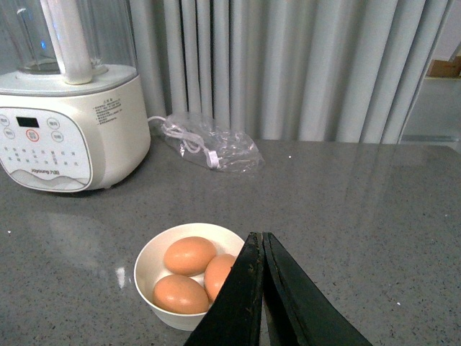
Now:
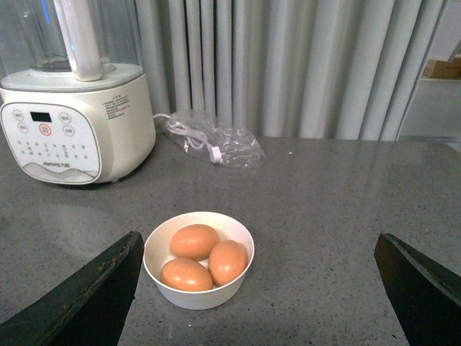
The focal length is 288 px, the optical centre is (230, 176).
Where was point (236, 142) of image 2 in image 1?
[234, 146]
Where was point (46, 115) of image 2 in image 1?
[33, 120]
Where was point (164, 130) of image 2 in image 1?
[160, 133]
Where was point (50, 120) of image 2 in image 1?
[37, 126]
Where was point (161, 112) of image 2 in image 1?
[157, 114]
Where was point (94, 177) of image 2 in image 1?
[85, 185]
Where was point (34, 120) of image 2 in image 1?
[20, 126]
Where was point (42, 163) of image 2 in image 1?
[30, 170]
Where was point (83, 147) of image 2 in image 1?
[72, 153]
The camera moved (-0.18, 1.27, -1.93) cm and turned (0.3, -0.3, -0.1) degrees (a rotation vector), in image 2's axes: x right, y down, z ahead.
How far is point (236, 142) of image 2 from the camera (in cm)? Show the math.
In image 1: (234, 146)
Lens distortion: small
Corrected for the turn = (234, 146) rotated by (-0.3, 0.3, 0.1) degrees = (236, 148)
Shift in y = 148 − 142 = 6 px, too small to triangulate
Depth ≈ 59.0 cm
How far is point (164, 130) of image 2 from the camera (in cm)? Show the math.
In image 1: (160, 133)
Lens distortion: small
Corrected for the turn = (160, 133) rotated by (-0.3, 0.3, 0.1) degrees = (162, 134)
Shift in y = 134 − 130 = 4 px, too small to triangulate
Depth ≈ 72.0 cm
